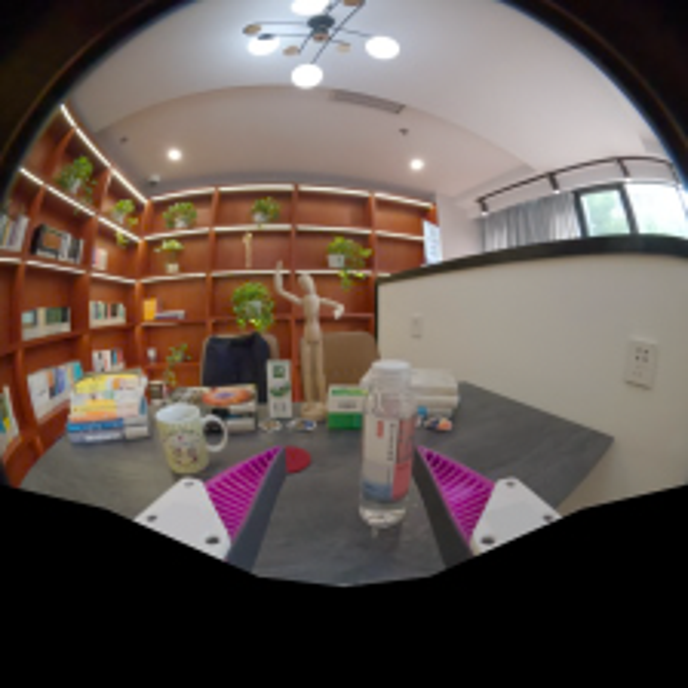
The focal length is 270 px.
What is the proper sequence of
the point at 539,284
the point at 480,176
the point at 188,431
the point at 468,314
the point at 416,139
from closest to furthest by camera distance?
the point at 188,431, the point at 539,284, the point at 468,314, the point at 416,139, the point at 480,176

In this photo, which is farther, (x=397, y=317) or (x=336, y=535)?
(x=397, y=317)

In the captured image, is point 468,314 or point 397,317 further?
point 397,317

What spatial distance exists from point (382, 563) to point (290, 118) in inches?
89.02

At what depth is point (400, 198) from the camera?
2549 millimetres

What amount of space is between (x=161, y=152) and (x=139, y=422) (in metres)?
2.30

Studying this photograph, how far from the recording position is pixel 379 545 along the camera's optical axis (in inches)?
9.01

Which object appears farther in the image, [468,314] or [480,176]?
[480,176]

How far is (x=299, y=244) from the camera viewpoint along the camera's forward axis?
2472mm

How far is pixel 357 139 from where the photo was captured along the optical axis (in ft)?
5.69

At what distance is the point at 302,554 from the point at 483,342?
0.77 metres

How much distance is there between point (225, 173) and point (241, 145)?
1.605 feet

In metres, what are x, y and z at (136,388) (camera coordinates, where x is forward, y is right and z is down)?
(0.463, -0.475, 0.105)

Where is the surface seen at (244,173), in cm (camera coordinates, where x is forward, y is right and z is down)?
(210.9, -99.7, -166.0)

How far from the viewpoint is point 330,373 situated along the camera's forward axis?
4.058 ft

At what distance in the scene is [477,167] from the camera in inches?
76.57

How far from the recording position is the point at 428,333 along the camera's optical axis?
3.562 feet

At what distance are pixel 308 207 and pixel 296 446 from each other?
2559 mm

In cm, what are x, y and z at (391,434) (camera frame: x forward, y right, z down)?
(23.2, 4.2, 8.4)

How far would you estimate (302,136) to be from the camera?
1.66 meters

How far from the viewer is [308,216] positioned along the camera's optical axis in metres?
2.48

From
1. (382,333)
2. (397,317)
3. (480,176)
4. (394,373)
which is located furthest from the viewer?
(480,176)

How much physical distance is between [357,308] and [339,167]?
1.46m
